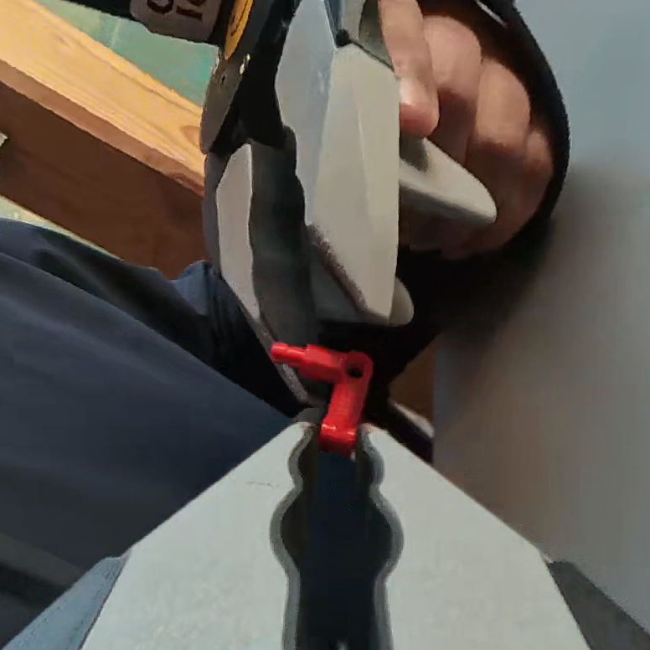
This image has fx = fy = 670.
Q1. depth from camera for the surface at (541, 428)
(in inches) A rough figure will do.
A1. Approximately 8 in.

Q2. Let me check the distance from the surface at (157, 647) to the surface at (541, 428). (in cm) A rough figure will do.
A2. Approximately 16 cm.

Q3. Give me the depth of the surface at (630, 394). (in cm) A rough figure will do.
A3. Approximately 18 cm.

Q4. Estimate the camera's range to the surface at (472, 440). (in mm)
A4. Approximately 238 mm.

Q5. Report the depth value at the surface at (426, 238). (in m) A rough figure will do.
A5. Approximately 0.24 m.

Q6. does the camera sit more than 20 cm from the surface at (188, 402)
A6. Yep.

